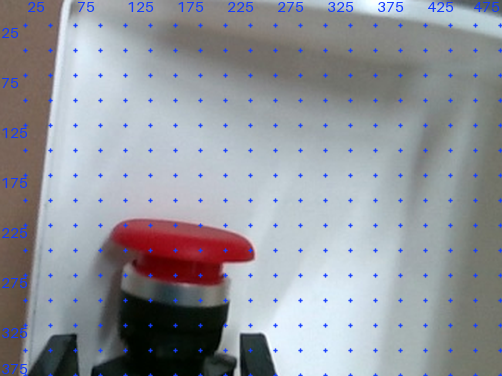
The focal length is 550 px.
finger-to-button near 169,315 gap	3.0 centimeters
